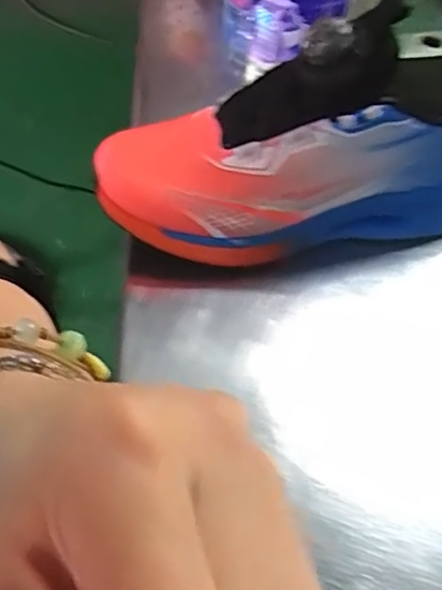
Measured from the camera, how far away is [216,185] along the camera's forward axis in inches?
15.31

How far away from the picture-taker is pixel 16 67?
1.898m

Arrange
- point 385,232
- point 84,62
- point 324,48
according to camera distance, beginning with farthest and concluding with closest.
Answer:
point 84,62 > point 385,232 > point 324,48

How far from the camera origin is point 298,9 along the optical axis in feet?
1.308

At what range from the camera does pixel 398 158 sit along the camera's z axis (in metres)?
0.387

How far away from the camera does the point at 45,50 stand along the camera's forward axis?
189.2 cm

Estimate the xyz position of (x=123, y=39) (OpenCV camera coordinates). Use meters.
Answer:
(-0.286, -0.771, 1.838)

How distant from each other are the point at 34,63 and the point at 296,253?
1755 millimetres

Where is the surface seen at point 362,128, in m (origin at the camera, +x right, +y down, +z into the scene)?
(0.080, -0.096, 0.370)

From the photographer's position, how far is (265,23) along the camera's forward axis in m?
0.418

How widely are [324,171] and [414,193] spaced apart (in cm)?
6.6

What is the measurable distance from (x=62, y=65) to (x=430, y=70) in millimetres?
1723

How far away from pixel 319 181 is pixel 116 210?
124mm

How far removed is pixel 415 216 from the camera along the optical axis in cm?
42.9

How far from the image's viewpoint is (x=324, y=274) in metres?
0.423

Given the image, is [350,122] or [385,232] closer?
[350,122]

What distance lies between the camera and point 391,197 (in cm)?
41.0

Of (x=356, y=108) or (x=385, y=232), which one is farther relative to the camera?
(x=385, y=232)

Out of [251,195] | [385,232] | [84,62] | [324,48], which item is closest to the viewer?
[324,48]

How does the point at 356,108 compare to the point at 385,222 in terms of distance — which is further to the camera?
the point at 385,222

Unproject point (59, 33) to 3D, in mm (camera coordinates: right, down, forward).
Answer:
(-499, -815, 1879)

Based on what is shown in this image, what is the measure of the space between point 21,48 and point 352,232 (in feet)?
5.877

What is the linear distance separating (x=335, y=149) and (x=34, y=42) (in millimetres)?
1792
